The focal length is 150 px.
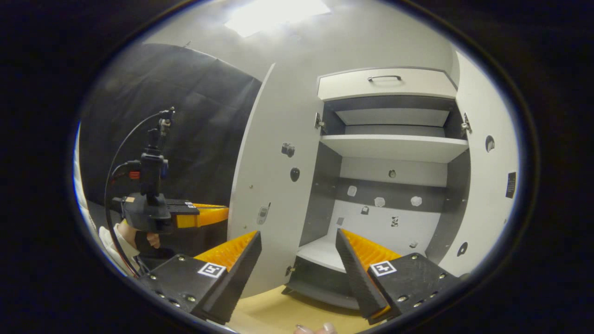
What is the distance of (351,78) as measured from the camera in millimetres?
413

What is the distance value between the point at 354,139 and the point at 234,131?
2.114 ft

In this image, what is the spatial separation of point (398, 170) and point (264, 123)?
564 mm

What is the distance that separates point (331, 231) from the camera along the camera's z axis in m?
0.681

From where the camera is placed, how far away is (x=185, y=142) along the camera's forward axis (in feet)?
1.788

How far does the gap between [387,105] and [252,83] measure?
0.808m

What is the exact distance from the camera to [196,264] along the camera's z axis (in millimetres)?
58

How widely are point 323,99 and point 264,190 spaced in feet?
1.324

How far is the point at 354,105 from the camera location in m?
0.465

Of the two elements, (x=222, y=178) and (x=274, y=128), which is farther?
(x=222, y=178)

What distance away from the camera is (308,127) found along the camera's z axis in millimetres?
417

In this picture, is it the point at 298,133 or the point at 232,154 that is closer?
the point at 298,133

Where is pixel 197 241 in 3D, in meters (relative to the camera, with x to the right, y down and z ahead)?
(-0.496, 0.398, 0.527)

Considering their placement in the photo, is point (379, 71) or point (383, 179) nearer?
point (379, 71)

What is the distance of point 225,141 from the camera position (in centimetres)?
71.7

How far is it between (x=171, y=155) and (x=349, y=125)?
88.3 centimetres

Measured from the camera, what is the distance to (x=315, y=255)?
1.376 ft

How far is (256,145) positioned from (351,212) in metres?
0.565

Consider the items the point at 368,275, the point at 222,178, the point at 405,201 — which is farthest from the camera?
the point at 222,178

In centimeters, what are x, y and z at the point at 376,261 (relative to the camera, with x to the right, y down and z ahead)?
(5.4, 7.1, 7.4)

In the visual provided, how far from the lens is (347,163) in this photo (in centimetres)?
70.0

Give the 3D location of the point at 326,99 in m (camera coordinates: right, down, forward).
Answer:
(0.097, -0.283, 0.459)

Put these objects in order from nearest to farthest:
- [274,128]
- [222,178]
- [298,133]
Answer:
[274,128] < [298,133] < [222,178]
